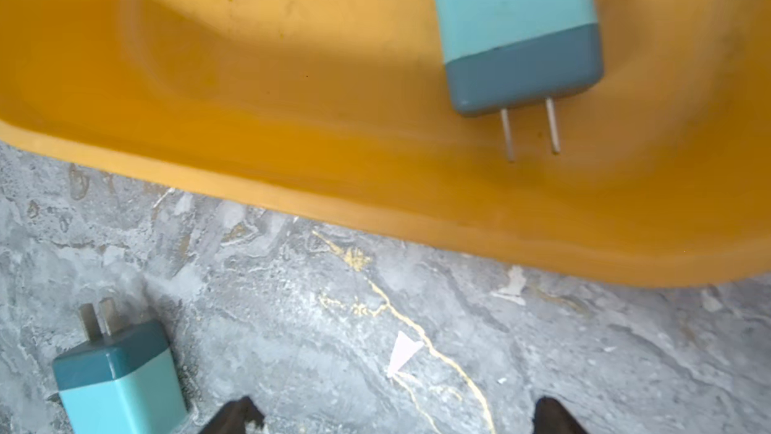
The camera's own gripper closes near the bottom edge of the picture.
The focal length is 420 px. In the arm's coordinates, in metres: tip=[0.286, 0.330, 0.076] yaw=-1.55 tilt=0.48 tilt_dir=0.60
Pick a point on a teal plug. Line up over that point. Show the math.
Teal plug: pixel (115, 375)
Going straight down, the gripper lands at: (446, 324)
Error right in the picture ≈ -0.130 m
Error up in the picture ≈ -0.024 m
Picture right, in the arm's axes = (cos(yaw), sin(yaw)) = (cos(-1.55), sin(-1.55)) = (0.021, -1.000)
Picture up, in the arm's axes = (-sin(yaw), cos(yaw)) = (1.000, 0.021)
Move = error right × picture right + error up × picture up = -0.130 × (0.021, -1.000) + (-0.024) × (1.000, 0.021) = (-0.027, 0.129) m
Goal = tip + move = (0.286, 0.330) + (-0.027, 0.129) = (0.259, 0.459) m
Distance to move = √((-0.027)² + 0.129²) = 0.132 m
Lined up to begin with (within 0.02 m)? 0.132 ≥ 0.02, so no
